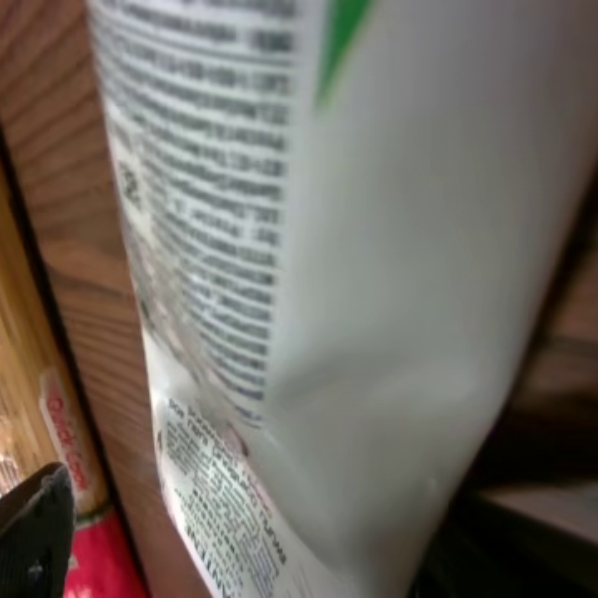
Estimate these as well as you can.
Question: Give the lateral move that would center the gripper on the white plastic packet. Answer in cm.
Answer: 1.3 cm right

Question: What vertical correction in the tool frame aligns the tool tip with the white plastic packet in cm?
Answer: 6.3 cm up

